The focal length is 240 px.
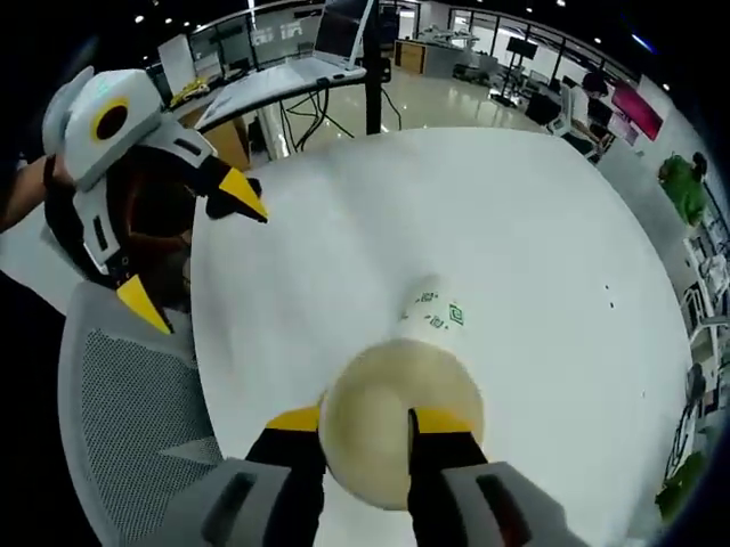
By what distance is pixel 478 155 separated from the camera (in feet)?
1.28

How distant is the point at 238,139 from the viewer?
124.0 cm

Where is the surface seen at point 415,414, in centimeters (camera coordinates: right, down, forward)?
(2.1, 5.4, 9.3)

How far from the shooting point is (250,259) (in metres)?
0.28

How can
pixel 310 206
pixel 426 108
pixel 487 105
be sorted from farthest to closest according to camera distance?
pixel 487 105
pixel 426 108
pixel 310 206

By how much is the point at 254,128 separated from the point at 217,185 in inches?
80.10

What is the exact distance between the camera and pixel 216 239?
296 mm

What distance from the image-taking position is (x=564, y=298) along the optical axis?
0.26 m

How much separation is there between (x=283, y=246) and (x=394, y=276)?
0.470 feet

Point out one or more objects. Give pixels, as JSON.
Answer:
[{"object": "laptop", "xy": [342, 29]}]

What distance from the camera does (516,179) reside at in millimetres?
364

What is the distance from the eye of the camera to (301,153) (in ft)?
1.25

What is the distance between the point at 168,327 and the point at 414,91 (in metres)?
3.65

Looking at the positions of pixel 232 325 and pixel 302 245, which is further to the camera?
pixel 302 245

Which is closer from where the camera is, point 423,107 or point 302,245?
point 302,245

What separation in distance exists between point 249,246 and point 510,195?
0.42m

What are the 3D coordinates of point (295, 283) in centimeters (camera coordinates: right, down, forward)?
(-8.1, -0.9, 26.4)

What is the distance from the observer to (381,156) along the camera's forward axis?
1.217 feet
